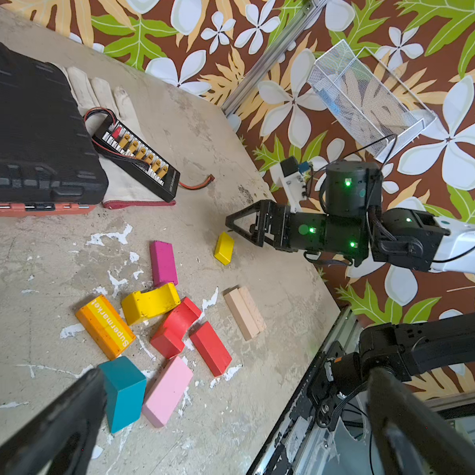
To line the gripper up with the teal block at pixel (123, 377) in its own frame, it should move 105 mm to the left and 138 mm down.
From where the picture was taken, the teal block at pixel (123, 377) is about 251 mm away.
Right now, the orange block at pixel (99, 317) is 224 mm from the gripper tips.
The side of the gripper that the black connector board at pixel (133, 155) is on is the left.
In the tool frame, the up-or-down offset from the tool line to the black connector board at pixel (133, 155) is 8 mm up.
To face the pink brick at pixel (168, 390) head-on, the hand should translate 70 mm to the left and 176 mm down.
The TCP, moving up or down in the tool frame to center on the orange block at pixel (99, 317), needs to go 103 mm down.
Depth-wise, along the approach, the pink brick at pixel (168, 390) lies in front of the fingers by 121 mm.
